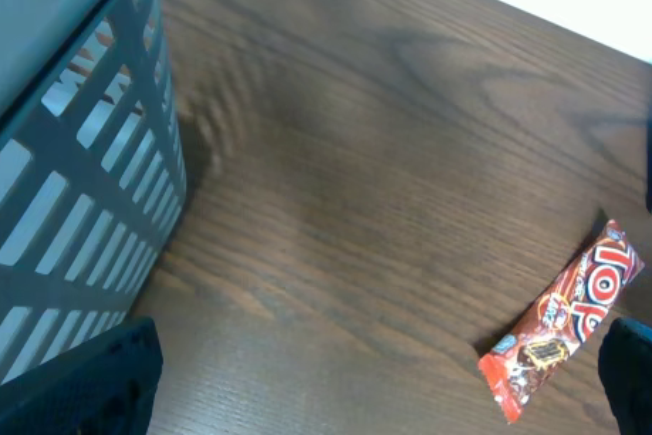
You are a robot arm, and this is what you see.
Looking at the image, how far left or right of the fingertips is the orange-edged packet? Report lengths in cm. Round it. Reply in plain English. The side-to-side move that centers the gripper on the orange-edged packet is 14 cm right.
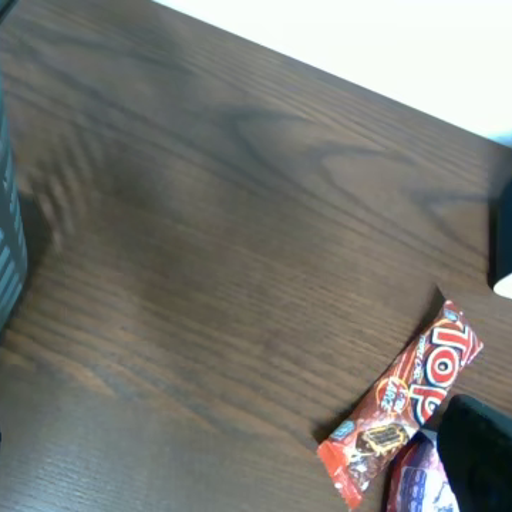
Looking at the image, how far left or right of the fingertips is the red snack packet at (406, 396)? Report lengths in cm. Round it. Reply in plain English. The side-to-side move that centers the gripper on the red snack packet at (406, 396) is 14 cm right.
